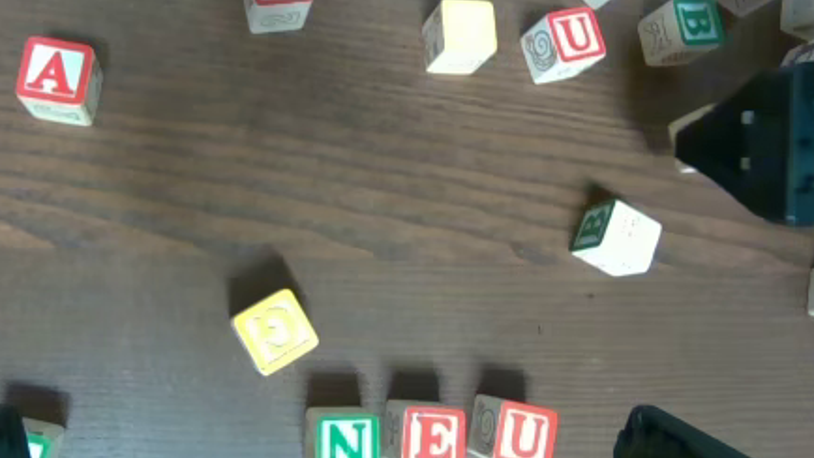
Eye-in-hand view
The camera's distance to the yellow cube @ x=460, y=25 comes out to 12.7 inches.
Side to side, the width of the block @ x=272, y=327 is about 1.2 inches.
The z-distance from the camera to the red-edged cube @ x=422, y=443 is 11.2 inches.
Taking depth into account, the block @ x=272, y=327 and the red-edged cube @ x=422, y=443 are 3.5 inches apart.
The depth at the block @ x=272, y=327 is 11.0 inches.
